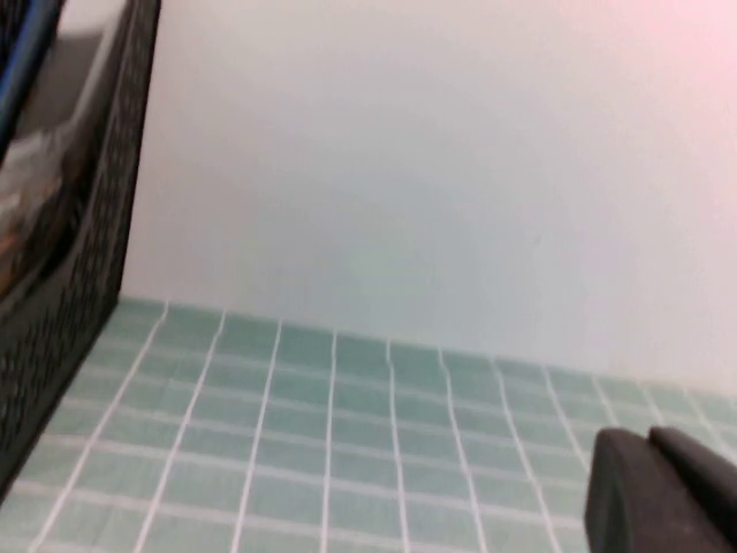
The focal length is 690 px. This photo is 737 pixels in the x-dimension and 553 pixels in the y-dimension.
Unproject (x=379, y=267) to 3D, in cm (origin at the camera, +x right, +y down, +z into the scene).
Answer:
(1.5, -1.3, 52.0)

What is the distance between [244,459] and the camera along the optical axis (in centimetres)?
39.0

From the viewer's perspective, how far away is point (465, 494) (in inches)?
15.86

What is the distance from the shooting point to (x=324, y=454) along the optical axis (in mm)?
407

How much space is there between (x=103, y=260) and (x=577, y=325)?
35.2 centimetres

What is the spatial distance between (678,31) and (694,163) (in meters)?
0.092

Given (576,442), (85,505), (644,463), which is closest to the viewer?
(644,463)

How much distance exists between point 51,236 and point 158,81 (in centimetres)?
16.5

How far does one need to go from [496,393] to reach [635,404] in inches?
4.49

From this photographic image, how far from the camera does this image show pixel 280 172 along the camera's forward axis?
0.485 m

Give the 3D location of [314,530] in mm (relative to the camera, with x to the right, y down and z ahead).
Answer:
(-22, 125, 355)

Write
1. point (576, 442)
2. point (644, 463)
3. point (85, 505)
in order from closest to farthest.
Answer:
point (644, 463) < point (85, 505) < point (576, 442)

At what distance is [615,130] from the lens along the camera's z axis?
1.569ft

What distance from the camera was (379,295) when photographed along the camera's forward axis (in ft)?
1.740

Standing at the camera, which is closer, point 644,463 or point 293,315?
point 644,463

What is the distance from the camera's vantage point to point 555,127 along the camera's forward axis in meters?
0.476

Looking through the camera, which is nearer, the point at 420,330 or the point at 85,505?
the point at 85,505

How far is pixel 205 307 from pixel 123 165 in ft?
0.432

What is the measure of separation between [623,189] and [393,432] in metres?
0.239

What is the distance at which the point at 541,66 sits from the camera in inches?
18.02

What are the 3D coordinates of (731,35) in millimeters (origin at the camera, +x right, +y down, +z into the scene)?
(242, -162, 454)

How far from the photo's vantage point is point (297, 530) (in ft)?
1.157
